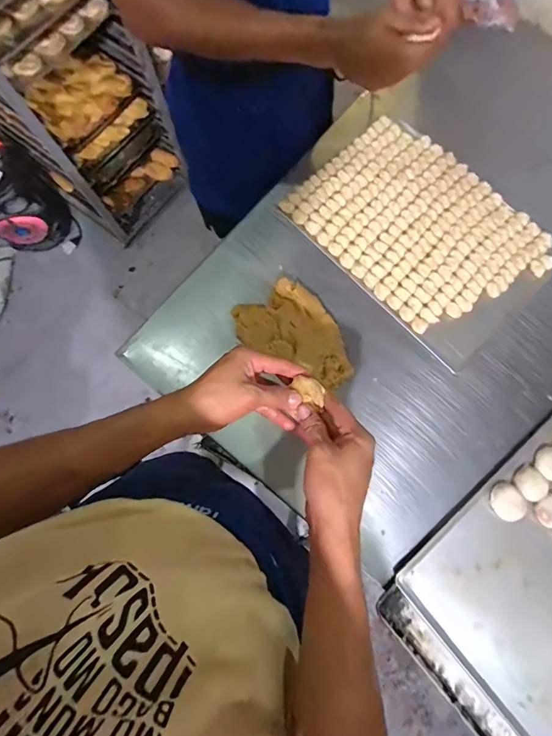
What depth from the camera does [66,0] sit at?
959 millimetres

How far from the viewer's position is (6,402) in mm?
1737

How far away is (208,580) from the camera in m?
0.370

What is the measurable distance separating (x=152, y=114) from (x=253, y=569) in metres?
1.538

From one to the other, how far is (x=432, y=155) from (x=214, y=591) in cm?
85.2

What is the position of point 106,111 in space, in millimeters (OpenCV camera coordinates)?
(-558, -859, 1304)

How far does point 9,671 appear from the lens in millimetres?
231

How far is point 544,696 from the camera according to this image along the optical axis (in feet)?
1.992

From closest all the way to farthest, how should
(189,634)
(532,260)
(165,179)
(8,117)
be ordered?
1. (189,634)
2. (532,260)
3. (8,117)
4. (165,179)

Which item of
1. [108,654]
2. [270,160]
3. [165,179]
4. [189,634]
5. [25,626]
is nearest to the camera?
[25,626]

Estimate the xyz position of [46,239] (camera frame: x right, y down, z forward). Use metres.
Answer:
(-0.983, -0.563, 1.740)

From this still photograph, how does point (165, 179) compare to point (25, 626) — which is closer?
point (25, 626)

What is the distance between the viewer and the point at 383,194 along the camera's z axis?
0.776 meters

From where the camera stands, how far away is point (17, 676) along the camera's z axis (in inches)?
9.19

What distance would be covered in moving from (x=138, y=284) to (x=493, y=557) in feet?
5.230

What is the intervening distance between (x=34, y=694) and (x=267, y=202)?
759 millimetres

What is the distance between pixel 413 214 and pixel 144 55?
1.019 m

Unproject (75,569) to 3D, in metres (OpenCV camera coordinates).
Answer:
(-0.143, 0.142, 0.307)

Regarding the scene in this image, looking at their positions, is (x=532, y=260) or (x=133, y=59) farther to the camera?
(x=133, y=59)

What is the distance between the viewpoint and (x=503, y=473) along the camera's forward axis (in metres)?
0.663

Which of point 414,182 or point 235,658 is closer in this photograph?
point 235,658

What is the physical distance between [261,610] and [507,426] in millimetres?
515

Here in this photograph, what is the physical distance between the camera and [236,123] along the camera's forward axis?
896 millimetres
